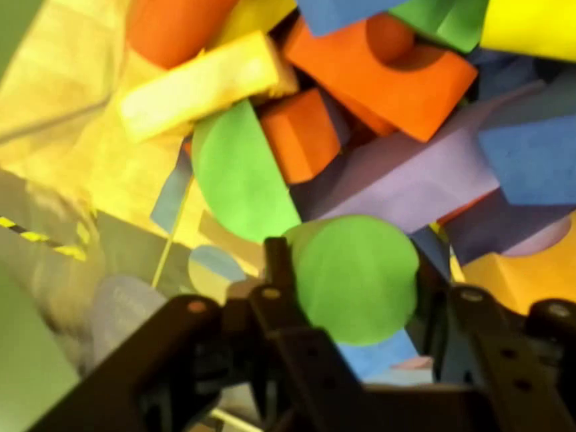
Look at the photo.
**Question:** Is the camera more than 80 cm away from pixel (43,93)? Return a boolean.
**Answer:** False

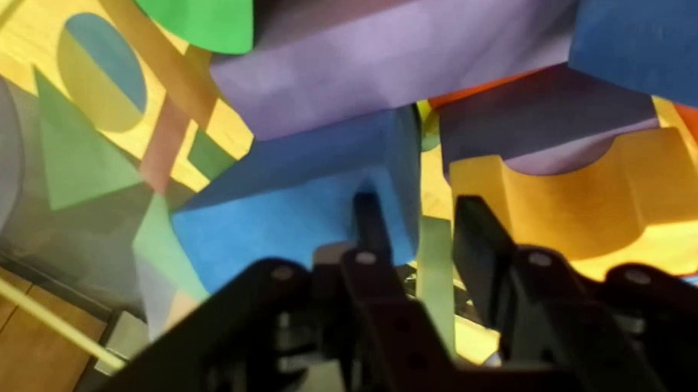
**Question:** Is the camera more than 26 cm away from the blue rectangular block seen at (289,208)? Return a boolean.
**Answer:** False

